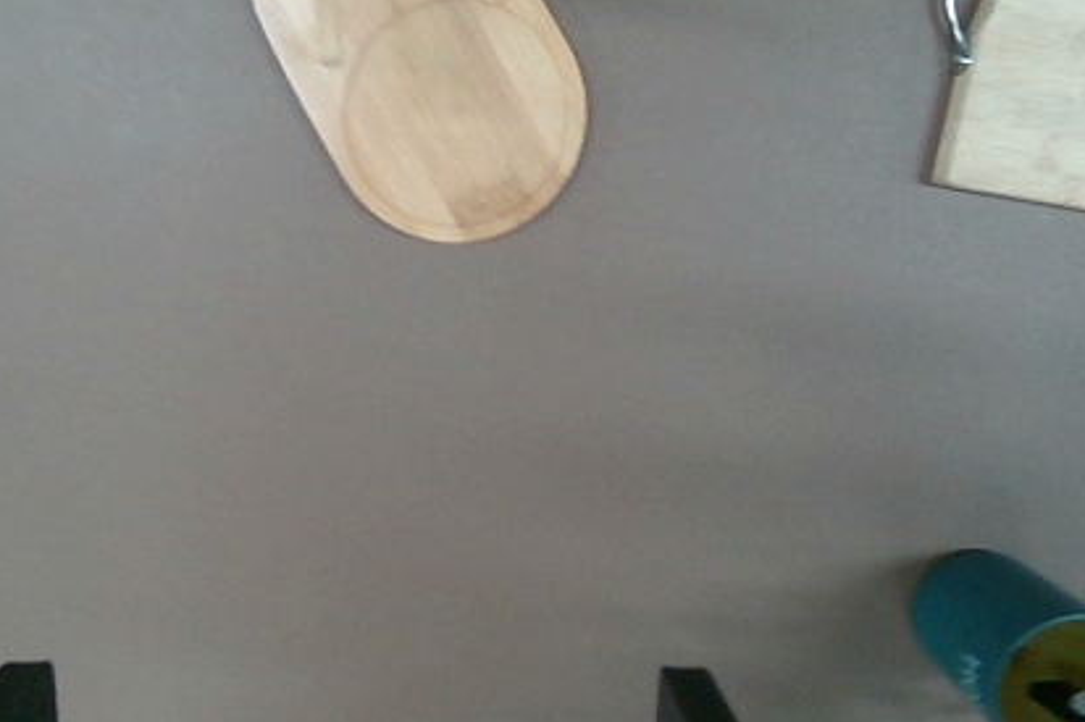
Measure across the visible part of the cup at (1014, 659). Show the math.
Actual size ≈ 7.6 cm
Edges: (981, 710), (1062, 588)
Apparent size = √((1062 - 981)² + (710 - 588)²) = 146 px
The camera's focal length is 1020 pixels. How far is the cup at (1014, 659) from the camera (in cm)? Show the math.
Distance = focal length × actual size / apparent size = 1020 × 7.6 / 146 = 53.1 cm
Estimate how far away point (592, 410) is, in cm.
58.1
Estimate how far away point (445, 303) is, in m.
0.57
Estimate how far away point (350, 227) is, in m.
0.56
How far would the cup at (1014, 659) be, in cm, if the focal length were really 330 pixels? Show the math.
Distance = focal length × actual size / apparent size = 330 × 7.6 / 146 = 17.2 cm
